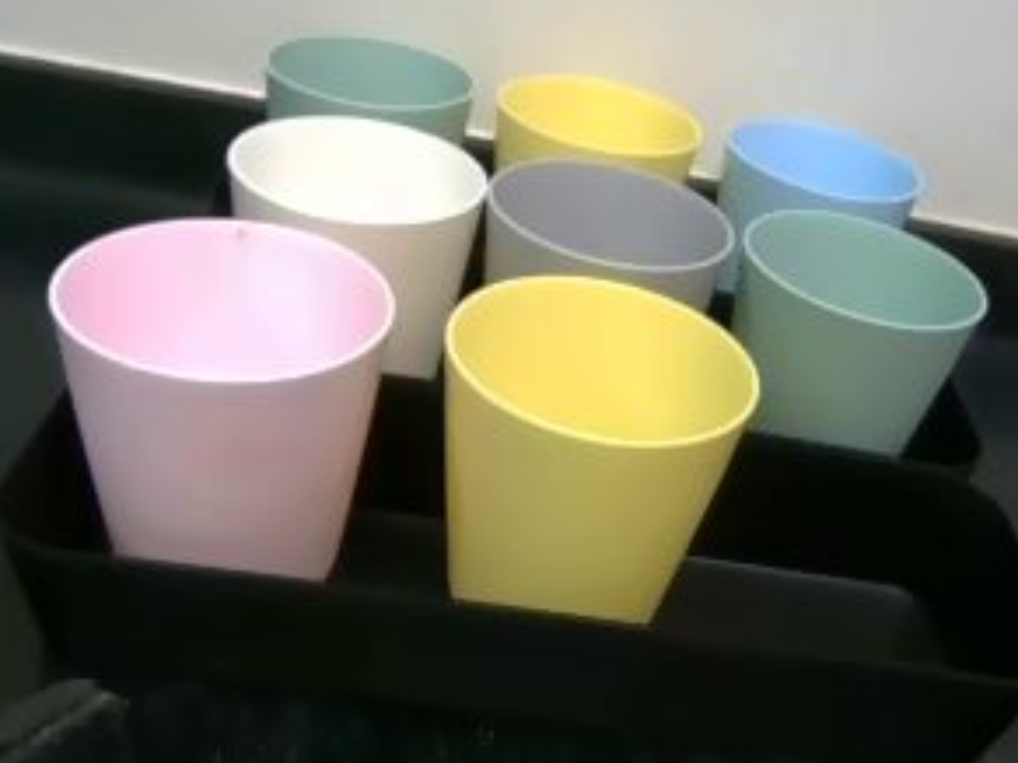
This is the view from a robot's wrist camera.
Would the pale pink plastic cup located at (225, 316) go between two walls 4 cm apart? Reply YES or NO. NO
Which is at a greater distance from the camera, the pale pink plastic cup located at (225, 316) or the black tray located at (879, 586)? The black tray, I'd say.
